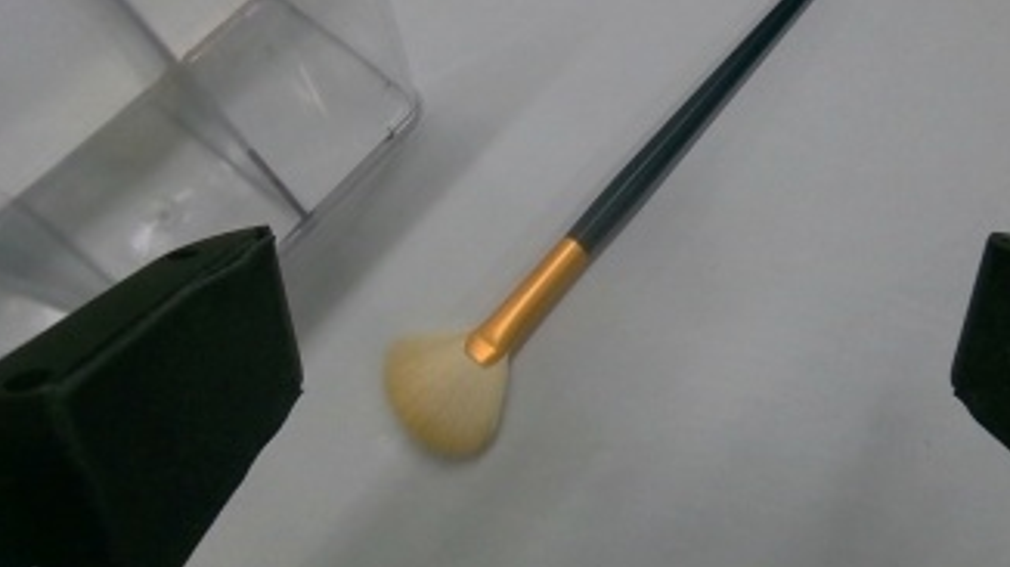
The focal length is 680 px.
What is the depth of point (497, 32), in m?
0.180
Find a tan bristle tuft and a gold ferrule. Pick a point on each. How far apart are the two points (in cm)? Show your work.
Tan bristle tuft: at (444, 391), depth: about 14.6 cm
Gold ferrule: at (500, 336), depth: about 15.1 cm
Gap across the image: about 1.7 cm
Depth gap = 15.1 - 14.6 = 0.5 cm
Distance = sqrt(gap across the image^2 + depth gap^2) = sqrt(1.7^2 + 0.5^2) = 1.8 cm
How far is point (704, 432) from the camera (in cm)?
15.4
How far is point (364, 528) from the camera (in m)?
0.144
